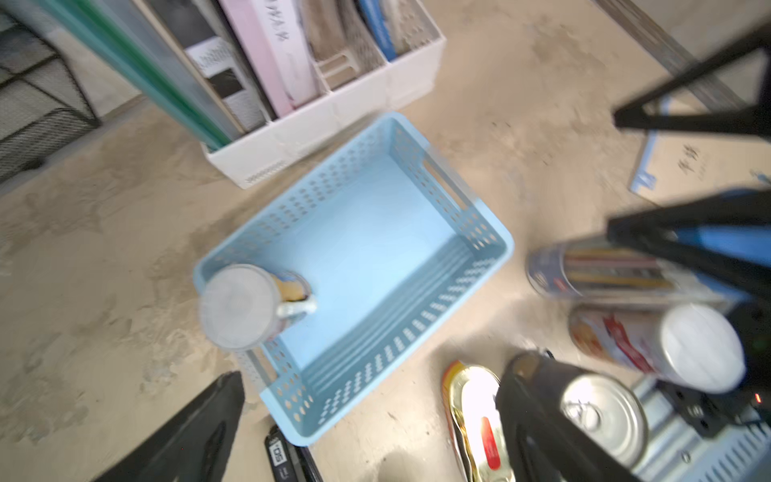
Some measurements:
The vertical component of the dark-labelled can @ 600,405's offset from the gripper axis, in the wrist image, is 5.6 in down.
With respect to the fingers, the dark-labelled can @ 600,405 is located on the right.
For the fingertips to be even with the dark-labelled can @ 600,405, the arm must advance 3.3 in.
